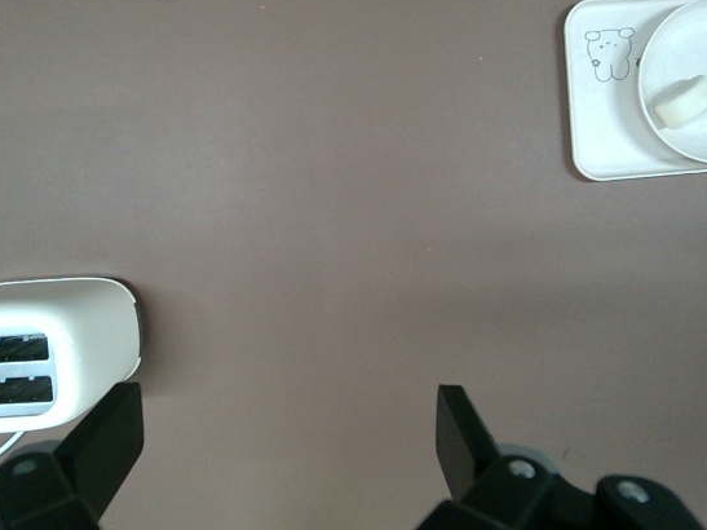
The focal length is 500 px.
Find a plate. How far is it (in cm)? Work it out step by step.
Pixel: (688, 45)
Opposite edges: (684, 5), (684, 155)
Apparent size = 155 - 5 = 150 px
Actual size ~ 18.2 cm
Depth = focal length * actual size / apparent size = 500 * 18.2 / 150 = 60.7 cm
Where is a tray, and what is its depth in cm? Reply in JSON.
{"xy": [608, 31], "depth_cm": 61.4}
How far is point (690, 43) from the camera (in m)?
0.612
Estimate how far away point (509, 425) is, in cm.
63.2
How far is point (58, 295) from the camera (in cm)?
55.0
